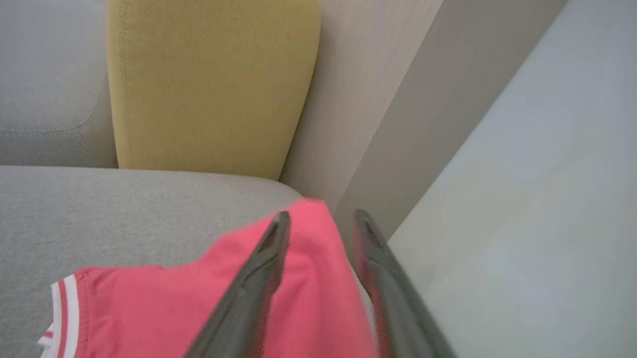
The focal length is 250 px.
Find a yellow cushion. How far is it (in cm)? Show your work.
Position in the image: (209, 84)
Opposite edges: (109, 90), (309, 90)
Span in the image = 309 − 109 = 200 px
Actual span ≈ 29.8 cm
Depth = focal length × actual span ÷ span in the image = 250 × 29.8 ÷ 200 = 37.2 cm
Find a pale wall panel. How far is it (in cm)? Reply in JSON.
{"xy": [378, 100], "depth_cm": 32.4}
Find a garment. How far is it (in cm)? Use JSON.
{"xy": [150, 309], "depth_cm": 17.6}
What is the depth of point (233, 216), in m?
0.321
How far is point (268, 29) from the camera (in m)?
0.340
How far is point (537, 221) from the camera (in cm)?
35.4
